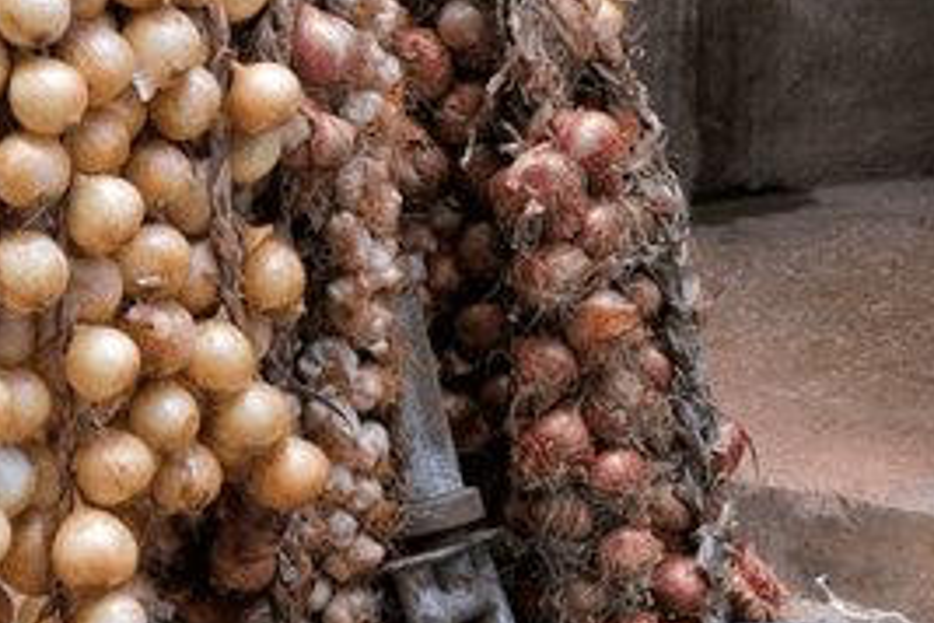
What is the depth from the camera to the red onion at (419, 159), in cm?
265.2
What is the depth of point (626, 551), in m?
2.707
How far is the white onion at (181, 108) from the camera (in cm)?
224.6
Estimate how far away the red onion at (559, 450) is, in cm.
265.0
